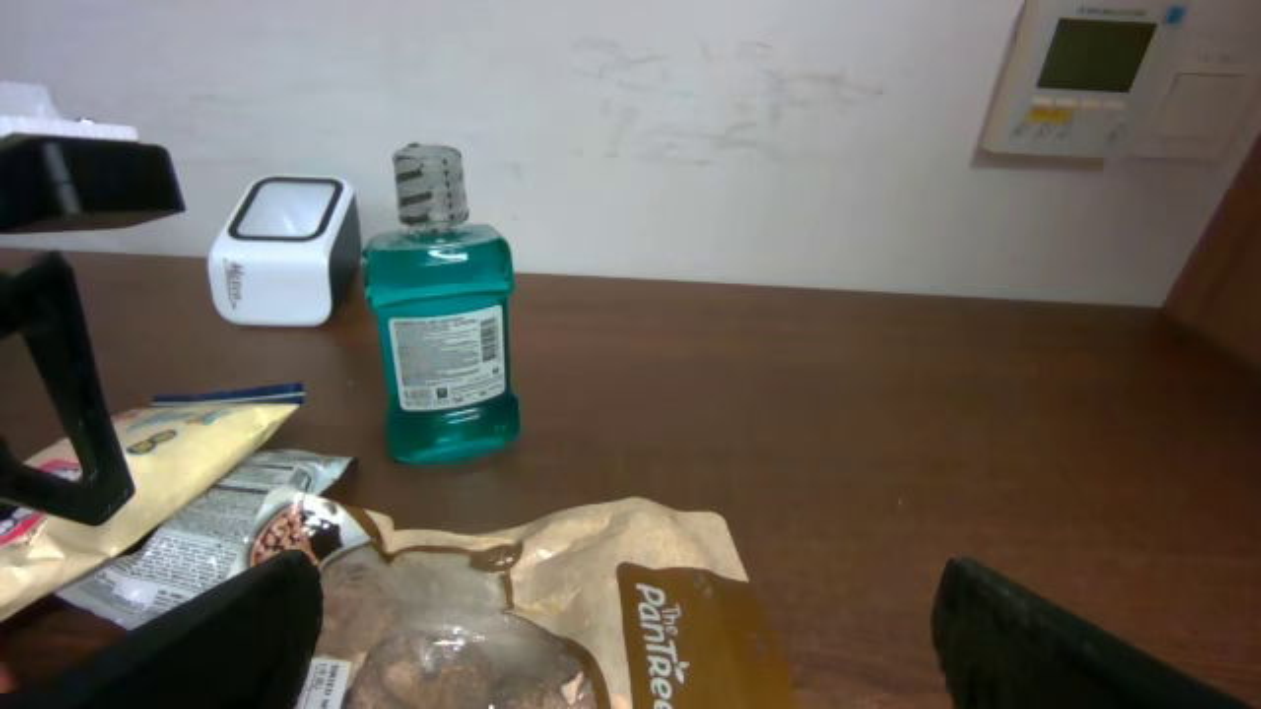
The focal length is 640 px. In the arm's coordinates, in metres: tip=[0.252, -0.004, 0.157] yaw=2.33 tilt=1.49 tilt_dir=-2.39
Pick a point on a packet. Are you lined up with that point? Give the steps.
Packet: at (186, 436)
Spot straight below the gripper: below the image
Error right in the image ≈ -0.200 m
Error up in the image ≈ 0.170 m
Image right, in the arm's axes = (cos(yaw), sin(yaw)) = (cos(2.33), sin(2.33)) = (-0.688, 0.725)
Image up, in the arm's axes = (-sin(yaw), cos(yaw)) = (-0.725, -0.688)
Move = error right × image right + error up × image up = -0.200 × (-0.688, 0.725) + 0.170 × (-0.725, -0.688) = (0.014, -0.262) m
Goal = tip + move = (0.252, -0.004) + (0.014, -0.262) = (0.266, -0.266) m
Distance to move = √(0.014² + (-0.262)²) = 0.262 m
Lined up (within 0.02 m)? 0.262 ≥ 0.02, so no
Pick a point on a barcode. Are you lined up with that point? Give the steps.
Barcode: at (493, 322)
Spot straight below the gripper: below the image
Error right in the image ≈ -0.068 m
Error up in the image ≈ 0.242 m
Image right, in the arm's axes = (cos(yaw), sin(yaw)) = (cos(2.33), sin(2.33)) = (-0.688, 0.725)
Image up, in the arm's axes = (-sin(yaw), cos(yaw)) = (-0.725, -0.688)
Move = error right × image right + error up × image up = -0.068 × (-0.688, 0.725) + 0.242 × (-0.725, -0.688) = (-0.129, -0.216) m
Goal = tip + move = (0.252, -0.004) + (-0.129, -0.216) = (0.123, -0.220) m
Distance to move = √((-0.129)² + (-0.216)²) = 0.252 m
Lined up (within 0.02 m)? 0.252 ≥ 0.02, so no
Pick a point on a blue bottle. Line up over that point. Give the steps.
Blue bottle: at (440, 262)
Spot straight below the gripper: below the image
Error right in the image ≈ -0.091 m
Error up in the image ≈ 0.231 m
Image right, in the arm's axes = (cos(yaw), sin(yaw)) = (cos(2.33), sin(2.33)) = (-0.688, 0.725)
Image up, in the arm's axes = (-sin(yaw), cos(yaw)) = (-0.725, -0.688)
Move = error right × image right + error up × image up = -0.091 × (-0.688, 0.725) + 0.231 × (-0.725, -0.688) = (-0.105, -0.225) m
Goal = tip + move = (0.252, -0.004) + (-0.105, -0.225) = (0.147, -0.229) m
Distance to move = √((-0.105)² + (-0.225)²) = 0.248 m
Lined up before the move (within 0.02 m)? 0.248 ≥ 0.02, so no
